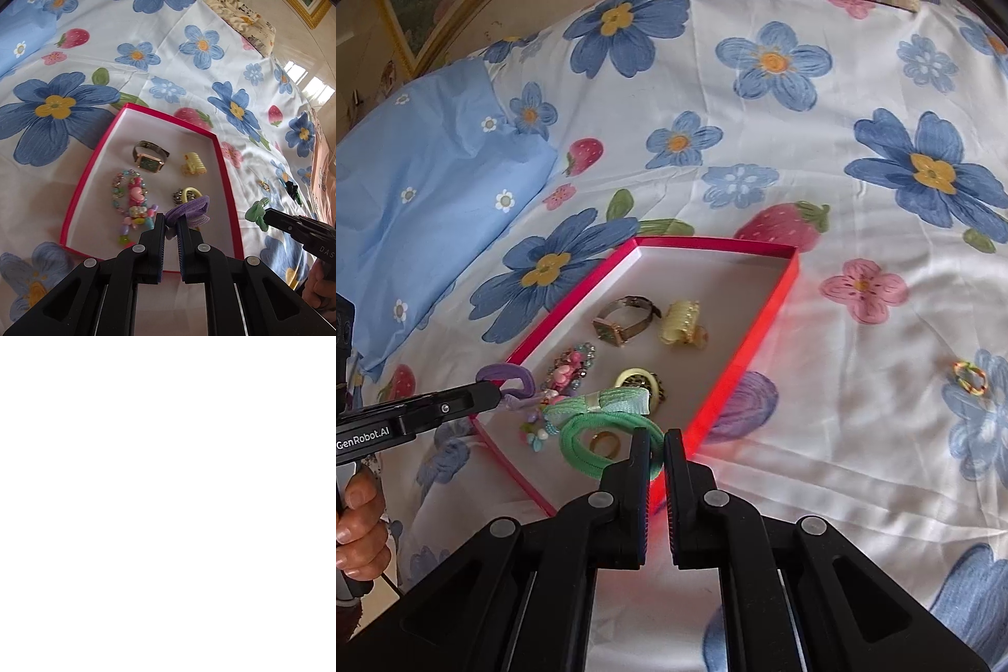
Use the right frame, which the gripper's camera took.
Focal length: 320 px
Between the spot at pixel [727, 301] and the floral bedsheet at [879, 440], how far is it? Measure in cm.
17.6cm
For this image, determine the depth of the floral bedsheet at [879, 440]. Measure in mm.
156mm
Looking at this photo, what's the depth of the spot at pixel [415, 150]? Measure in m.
0.499m
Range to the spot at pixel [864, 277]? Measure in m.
0.247m
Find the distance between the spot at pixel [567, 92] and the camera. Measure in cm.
50.3cm
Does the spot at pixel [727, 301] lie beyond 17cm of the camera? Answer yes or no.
Yes
